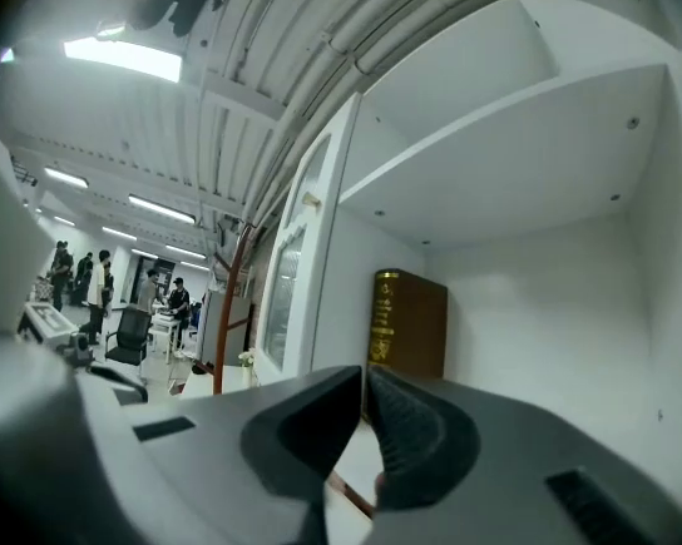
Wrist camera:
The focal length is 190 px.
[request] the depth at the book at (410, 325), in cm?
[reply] 25.2
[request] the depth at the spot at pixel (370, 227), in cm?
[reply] 29.1
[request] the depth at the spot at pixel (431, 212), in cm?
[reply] 23.6
